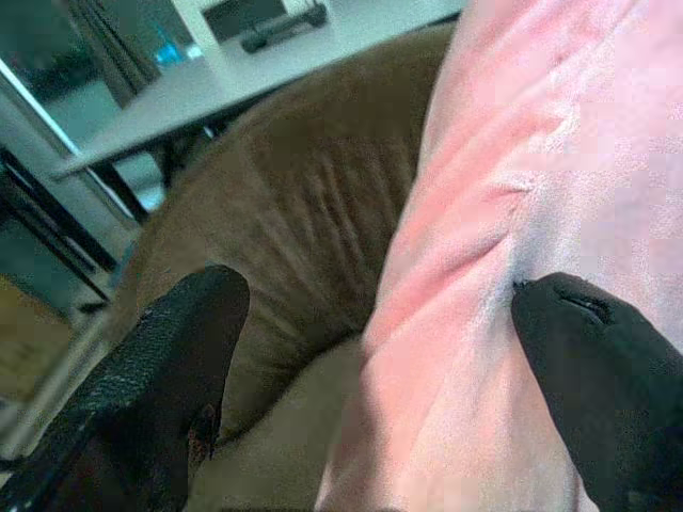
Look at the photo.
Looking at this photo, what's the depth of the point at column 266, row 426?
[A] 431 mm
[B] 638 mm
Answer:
[B]
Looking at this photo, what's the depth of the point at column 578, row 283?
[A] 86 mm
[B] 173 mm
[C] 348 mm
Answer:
[A]
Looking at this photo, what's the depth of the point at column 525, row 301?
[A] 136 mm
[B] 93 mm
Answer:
[B]
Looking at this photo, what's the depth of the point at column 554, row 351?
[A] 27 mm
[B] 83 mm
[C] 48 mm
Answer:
[B]
